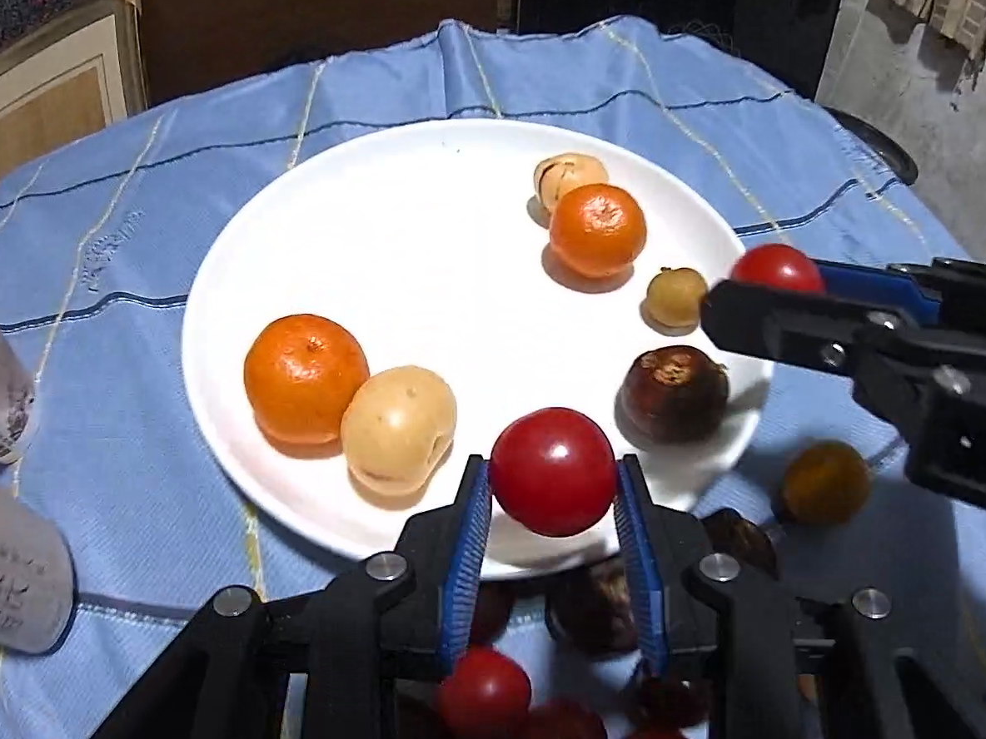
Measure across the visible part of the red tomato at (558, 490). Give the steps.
Actual span ≈ 2.9 cm
Edge pixels: (532, 411), (574, 535)
Span in pixels = √((574 - 532)² + (535 - 411)²) = 131 px
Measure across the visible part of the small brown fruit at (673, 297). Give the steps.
Actual span ≈ 2.9 cm
Edge pixels: (665, 331), (681, 268)
Span in pixels = √((681 - 665)² + (331 - 268)²) = 65 px
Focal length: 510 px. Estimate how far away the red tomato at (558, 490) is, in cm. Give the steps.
Distance = focal length · actual span / span in pixels = 510 · 2.9 / 131 = 11.3 cm
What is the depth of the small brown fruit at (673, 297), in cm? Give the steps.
Distance = focal length · actual span / span in pixels = 510 · 2.9 / 65 = 22.8 cm
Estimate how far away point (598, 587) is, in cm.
14.6
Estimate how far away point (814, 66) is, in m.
1.268
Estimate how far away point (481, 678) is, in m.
0.123
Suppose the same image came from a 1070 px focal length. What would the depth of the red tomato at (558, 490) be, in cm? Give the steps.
Distance = focal length · actual span / span in pixels = 1070 · 2.9 / 131 = 23.7 cm
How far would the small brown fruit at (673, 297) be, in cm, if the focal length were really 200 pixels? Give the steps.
Distance = focal length · actual span / span in pixels = 200 · 2.9 / 65 = 8.9 cm
